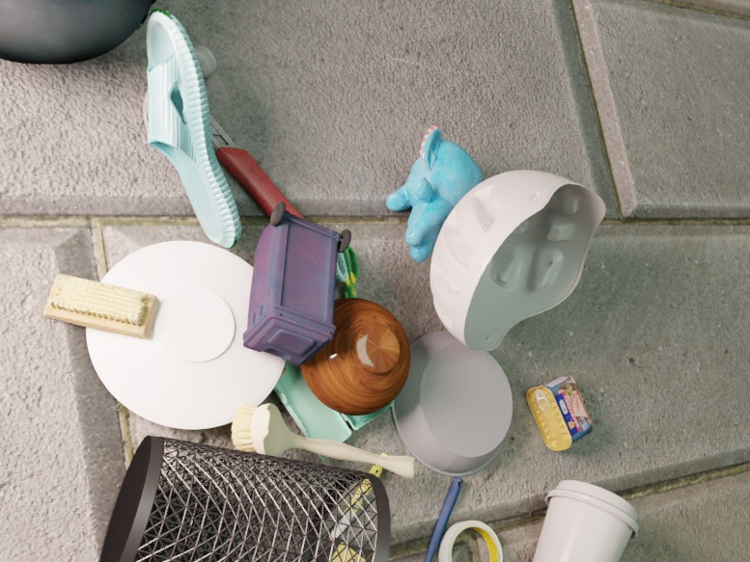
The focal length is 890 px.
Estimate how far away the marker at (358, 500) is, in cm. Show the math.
Edges: (379, 465), (333, 539)
Actual size across the line of sight ~ 10.9 cm
Apparent size = sqrt((379 - 333)**2 + (539 - 465)**2) = 87 px
Depth = focal length * actual size / apparent size = 890 * 10.9 / 87 = 111.5 cm
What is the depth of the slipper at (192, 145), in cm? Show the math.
Edges: (158, 10), (218, 245)
Actual size across the line of sight ~ 27.6 cm
Apparent size = sqrt((218 - 158)**2 + (245 - 10)**2) = 243 px
Depth = focal length * actual size / apparent size = 890 * 27.6 / 243 = 101.1 cm
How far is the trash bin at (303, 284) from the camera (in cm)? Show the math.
Edges: (306, 220), (283, 360)
Actual size across the line of sight ~ 16.3 cm
Apparent size = sqrt((306 - 283)**2 + (360 - 220)**2) = 142 px
Depth = focal length * actual size / apparent size = 890 * 16.3 / 142 = 102.2 cm
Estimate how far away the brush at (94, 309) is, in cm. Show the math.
Edges: (48, 295), (155, 320)
Actual size across the line of sight ~ 11.9 cm
Apparent size = sqrt((155 - 48)**2 + (320 - 295)**2) = 110 px
Depth = focal length * actual size / apparent size = 890 * 11.9 / 110 = 96.3 cm
